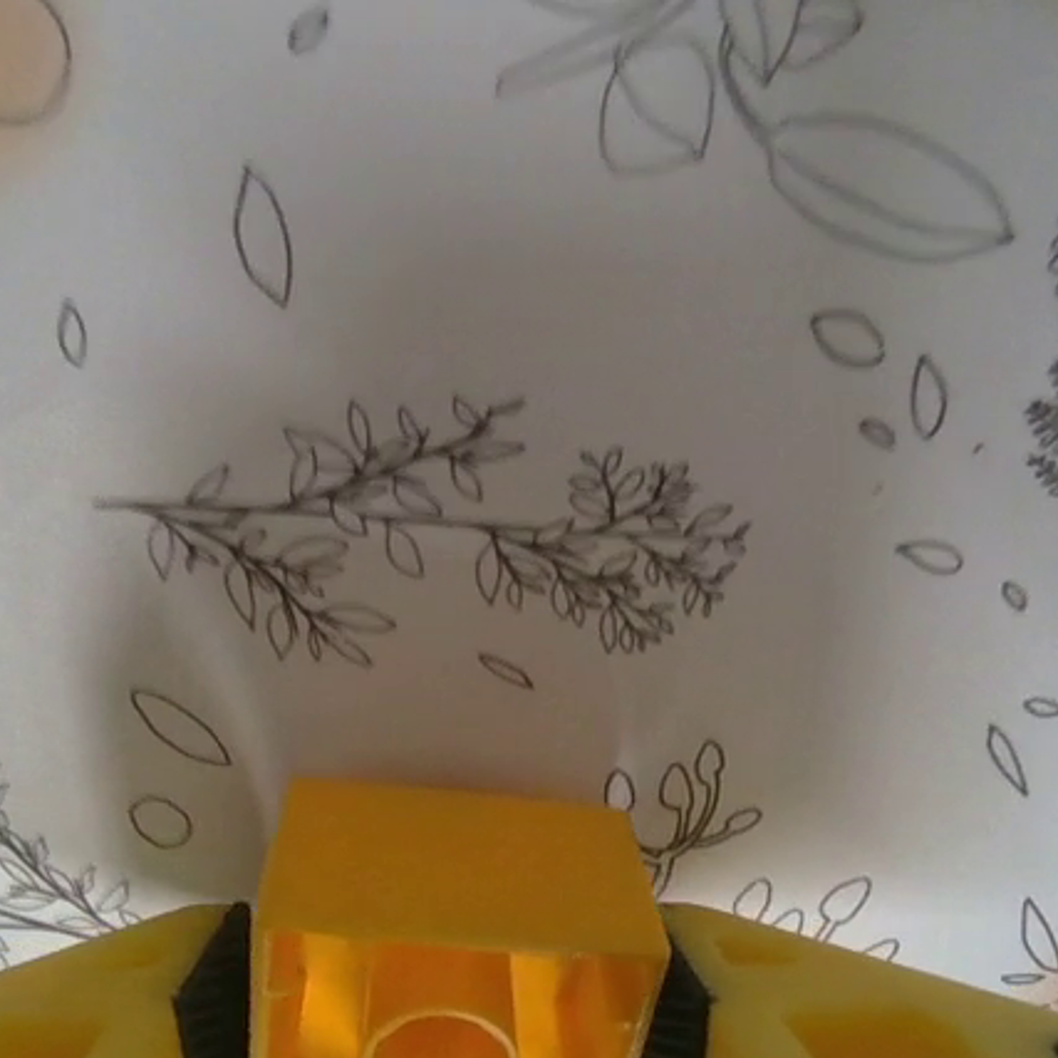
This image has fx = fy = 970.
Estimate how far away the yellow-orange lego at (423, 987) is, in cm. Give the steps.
True span ≈ 3.3 cm
Edge pixels: (255, 983), (656, 994)
Apparent span = √((656 − 255)² + (994 − 983)²) = 401 px
Distance = focal length × true span ÷ apparent span = 970 × 3.3 ÷ 401 = 8.0 cm
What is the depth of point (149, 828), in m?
0.097
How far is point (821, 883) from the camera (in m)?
0.099
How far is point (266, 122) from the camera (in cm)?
7.3
